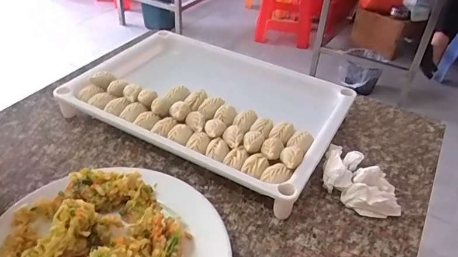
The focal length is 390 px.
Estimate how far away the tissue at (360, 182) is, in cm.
48.1
